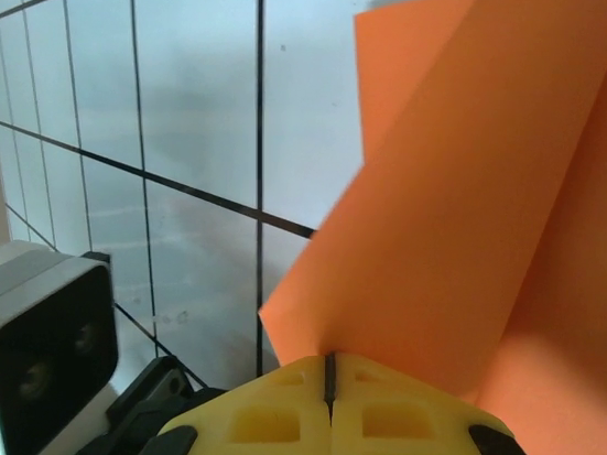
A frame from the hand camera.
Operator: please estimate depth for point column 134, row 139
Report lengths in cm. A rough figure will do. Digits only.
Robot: 23
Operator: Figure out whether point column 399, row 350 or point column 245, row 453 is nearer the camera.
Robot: point column 245, row 453
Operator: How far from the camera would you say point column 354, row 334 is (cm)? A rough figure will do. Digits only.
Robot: 9
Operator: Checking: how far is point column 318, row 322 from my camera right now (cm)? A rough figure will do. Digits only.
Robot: 9
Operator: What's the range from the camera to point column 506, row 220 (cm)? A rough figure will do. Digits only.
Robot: 8
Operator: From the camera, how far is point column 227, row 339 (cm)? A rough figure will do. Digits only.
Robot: 20
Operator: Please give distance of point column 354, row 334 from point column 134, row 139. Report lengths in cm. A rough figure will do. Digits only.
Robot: 19
